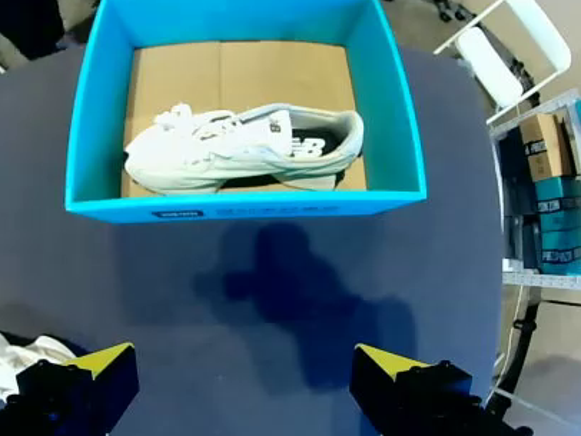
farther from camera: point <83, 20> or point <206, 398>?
Probably point <83, 20>.
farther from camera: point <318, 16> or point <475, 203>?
Probably point <475, 203>.
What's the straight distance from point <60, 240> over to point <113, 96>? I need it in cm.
Around 22.6 cm.
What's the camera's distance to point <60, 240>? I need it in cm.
About 35.0 cm.
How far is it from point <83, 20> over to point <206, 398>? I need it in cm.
The distance is about 188.8 cm.
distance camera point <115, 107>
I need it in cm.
Its depth is about 34.3 cm.
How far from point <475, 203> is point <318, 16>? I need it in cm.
The distance is about 41.3 cm.
